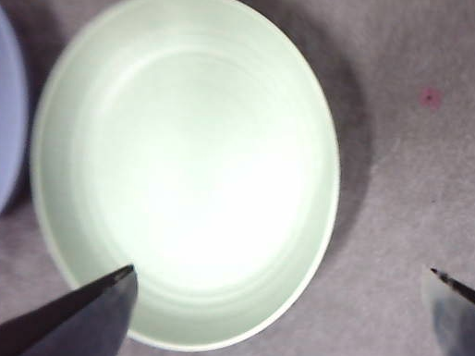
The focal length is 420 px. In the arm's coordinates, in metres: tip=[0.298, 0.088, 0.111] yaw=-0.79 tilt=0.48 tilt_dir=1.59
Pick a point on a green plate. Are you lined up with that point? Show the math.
Green plate: pixel (186, 158)
Where the gripper would land: (352, 236)
Offset right in the picture ≈ -0.103 m
Offset up in the picture ≈ 0.043 m
Picture right, in the arm's axes = (cos(yaw), sin(yaw)) = (cos(-0.79), sin(-0.79)) = (0.704, -0.710)
Picture up, in the arm's axes = (-sin(yaw), cos(yaw)) = (0.710, 0.704)
Move = offset right × picture right + offset up × picture up = -0.103 × (0.704, -0.710) + 0.043 × (0.710, 0.704) = (-0.042, 0.103) m
New position = tip + move = (0.298, 0.088) + (-0.042, 0.103) = (0.256, 0.191) m
Length of the move = √((-0.042)² + 0.103²) = 0.111 m
Lined up (within 0.02 m)? 0.111 ≥ 0.02, so no
